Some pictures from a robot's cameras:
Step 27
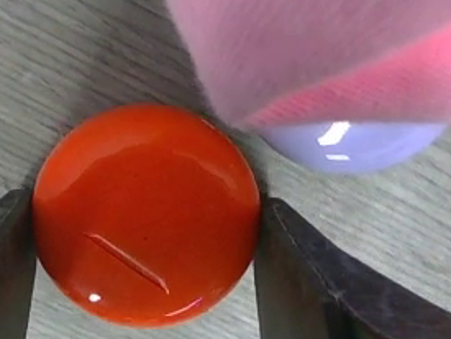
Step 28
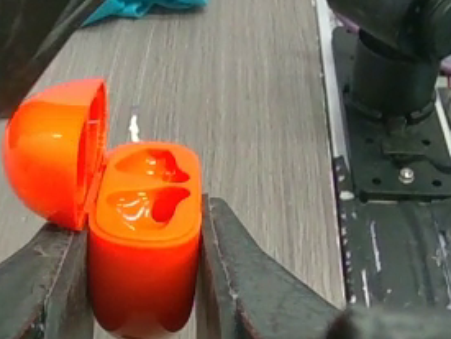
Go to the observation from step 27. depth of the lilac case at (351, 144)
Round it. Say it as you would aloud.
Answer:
thirteen centimetres
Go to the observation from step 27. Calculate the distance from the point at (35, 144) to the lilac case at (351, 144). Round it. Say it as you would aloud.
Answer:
seven centimetres
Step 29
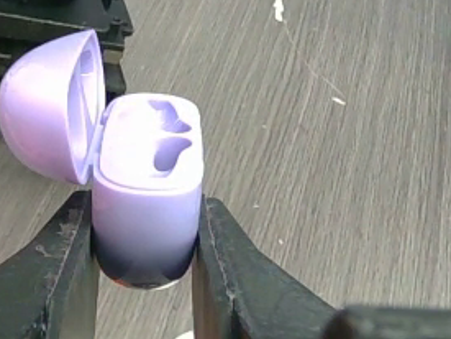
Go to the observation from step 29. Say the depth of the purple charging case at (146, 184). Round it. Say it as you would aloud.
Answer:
eleven centimetres
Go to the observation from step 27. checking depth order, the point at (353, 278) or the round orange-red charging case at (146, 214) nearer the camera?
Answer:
the point at (353, 278)
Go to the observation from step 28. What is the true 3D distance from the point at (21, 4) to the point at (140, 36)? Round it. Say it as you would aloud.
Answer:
forty-nine centimetres
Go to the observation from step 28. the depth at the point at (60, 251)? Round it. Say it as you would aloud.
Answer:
ten centimetres
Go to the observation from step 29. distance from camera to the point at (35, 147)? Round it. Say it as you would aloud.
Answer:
eleven centimetres
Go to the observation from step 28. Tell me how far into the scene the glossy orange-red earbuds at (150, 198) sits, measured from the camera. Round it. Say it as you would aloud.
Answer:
twelve centimetres
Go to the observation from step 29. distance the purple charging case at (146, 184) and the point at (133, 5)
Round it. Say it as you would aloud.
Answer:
thirty-four centimetres
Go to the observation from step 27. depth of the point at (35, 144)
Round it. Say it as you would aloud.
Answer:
fourteen centimetres
